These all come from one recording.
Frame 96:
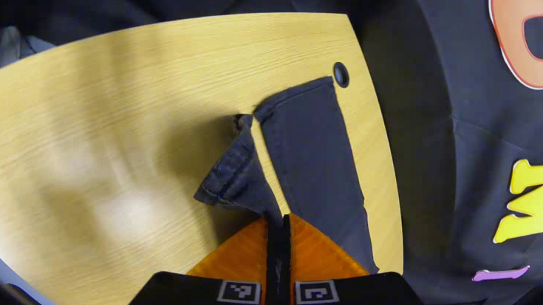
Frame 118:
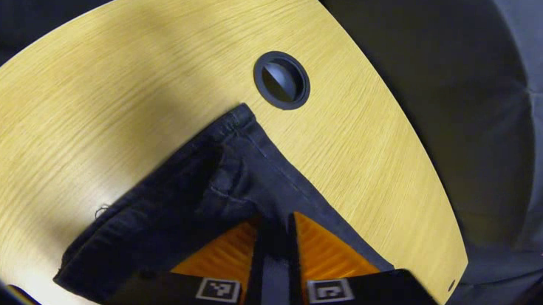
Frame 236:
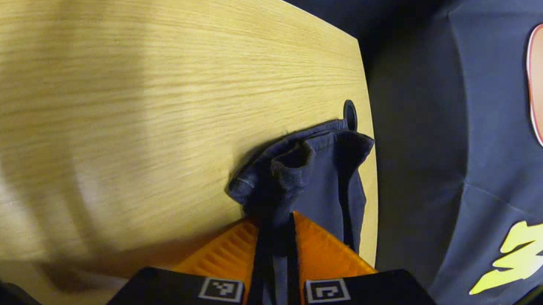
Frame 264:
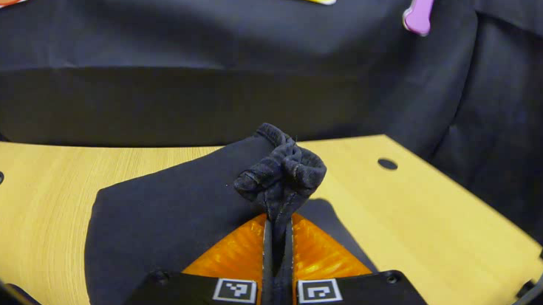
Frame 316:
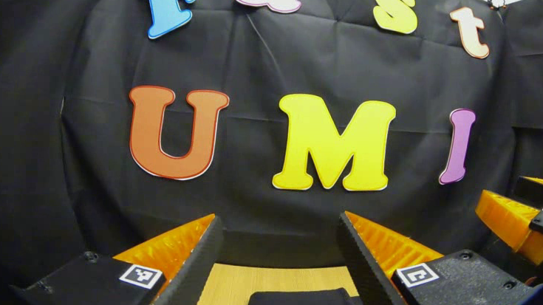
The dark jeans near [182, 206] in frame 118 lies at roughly 12.9 centimeters from the camera.
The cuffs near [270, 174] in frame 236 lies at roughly 14.0 centimeters from the camera.
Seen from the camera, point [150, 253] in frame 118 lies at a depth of 11.1 centimeters.
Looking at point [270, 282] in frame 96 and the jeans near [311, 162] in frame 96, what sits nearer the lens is point [270, 282] in frame 96.
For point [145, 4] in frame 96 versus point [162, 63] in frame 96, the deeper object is point [145, 4] in frame 96.
